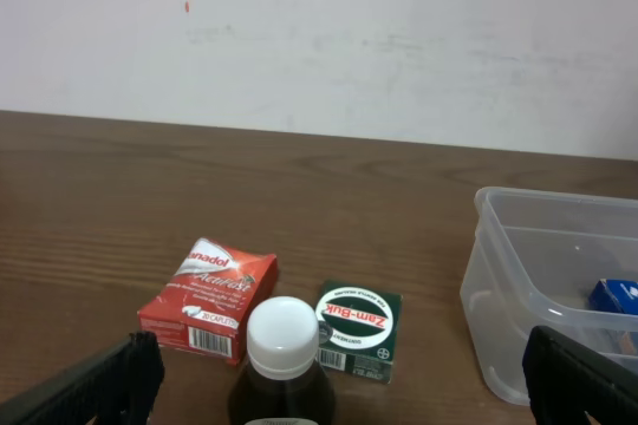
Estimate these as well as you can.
> Identify which of the red box at pixel (x=195, y=316) and the dark bottle is farther from the gripper's fingertips.
The red box.
> Which lies at a greater distance from the gripper's fingertips, the green Zam-Buk box at pixel (x=356, y=311) or the white cap at pixel (x=281, y=326)?
The green Zam-Buk box.
